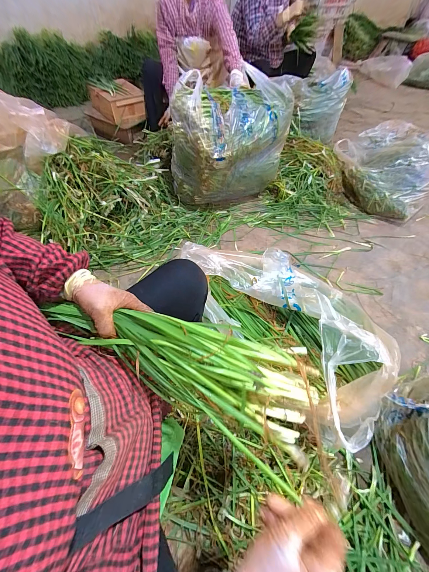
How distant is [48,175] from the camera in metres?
1.005

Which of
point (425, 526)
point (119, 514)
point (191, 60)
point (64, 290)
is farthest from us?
point (191, 60)

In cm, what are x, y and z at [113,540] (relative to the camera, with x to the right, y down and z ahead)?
(-12.2, 30.7, 28.3)

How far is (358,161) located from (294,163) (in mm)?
378

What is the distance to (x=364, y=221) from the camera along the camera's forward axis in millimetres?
1312

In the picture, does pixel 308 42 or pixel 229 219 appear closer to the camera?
pixel 229 219

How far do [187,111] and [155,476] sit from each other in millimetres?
1138

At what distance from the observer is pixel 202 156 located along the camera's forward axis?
3.256 ft

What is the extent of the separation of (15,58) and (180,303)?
2.540 metres

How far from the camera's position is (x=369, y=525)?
0.596m

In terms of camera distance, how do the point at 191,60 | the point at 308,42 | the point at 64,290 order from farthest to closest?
the point at 308,42 > the point at 191,60 > the point at 64,290

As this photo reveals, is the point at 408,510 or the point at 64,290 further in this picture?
the point at 408,510

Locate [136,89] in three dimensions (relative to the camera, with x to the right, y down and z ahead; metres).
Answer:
(-0.509, -1.283, 1.532)

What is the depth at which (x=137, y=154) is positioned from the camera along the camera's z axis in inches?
60.90

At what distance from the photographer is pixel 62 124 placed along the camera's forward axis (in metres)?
1.072

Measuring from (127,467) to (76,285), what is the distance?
268 mm

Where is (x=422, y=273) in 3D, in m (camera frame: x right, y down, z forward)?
(0.990, -0.061, 1.119)

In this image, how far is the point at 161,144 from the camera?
1473mm

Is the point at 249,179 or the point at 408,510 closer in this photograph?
the point at 408,510

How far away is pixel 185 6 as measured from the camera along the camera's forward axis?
1.186m

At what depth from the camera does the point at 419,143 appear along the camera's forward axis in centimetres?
130.7

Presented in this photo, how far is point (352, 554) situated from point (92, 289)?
84.6cm

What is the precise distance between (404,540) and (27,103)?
6.582 feet
